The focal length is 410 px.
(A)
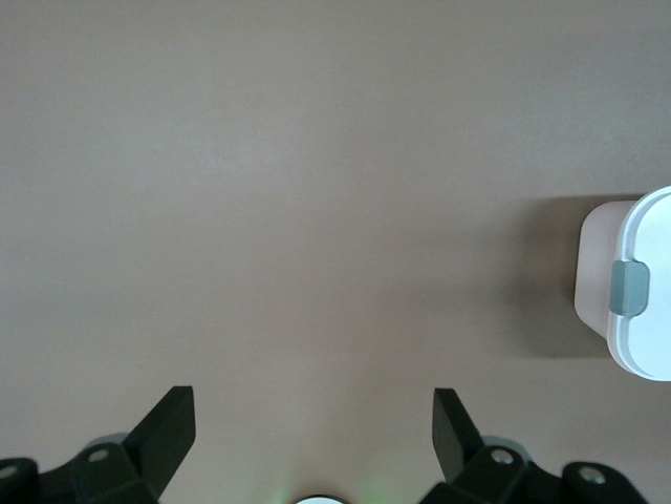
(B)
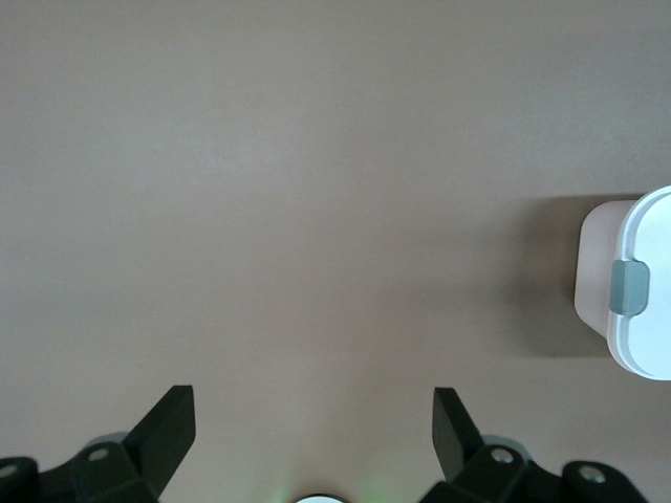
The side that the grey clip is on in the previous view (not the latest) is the right.
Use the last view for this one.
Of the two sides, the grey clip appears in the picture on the right.
